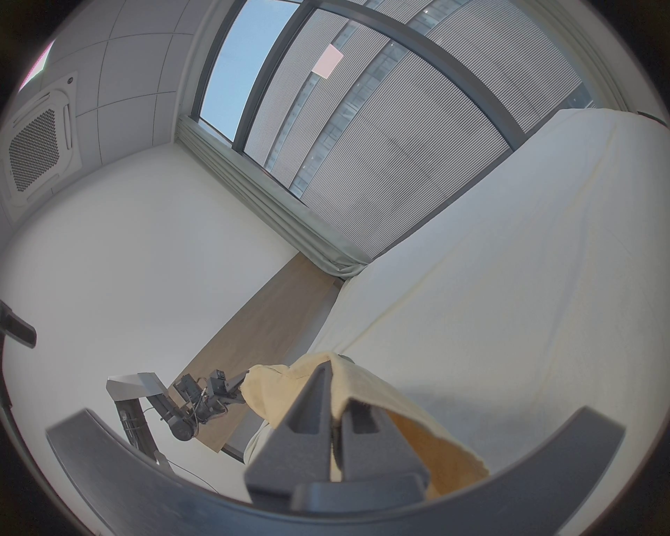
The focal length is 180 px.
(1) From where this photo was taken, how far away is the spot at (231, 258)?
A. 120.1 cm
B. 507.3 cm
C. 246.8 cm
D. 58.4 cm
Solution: A
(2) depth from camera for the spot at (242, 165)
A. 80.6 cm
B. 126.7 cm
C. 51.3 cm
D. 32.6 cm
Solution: B
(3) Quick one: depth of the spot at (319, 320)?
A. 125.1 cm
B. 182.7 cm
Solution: A
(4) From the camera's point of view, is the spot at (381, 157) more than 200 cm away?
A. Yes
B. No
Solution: B
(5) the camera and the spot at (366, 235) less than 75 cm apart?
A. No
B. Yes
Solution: A
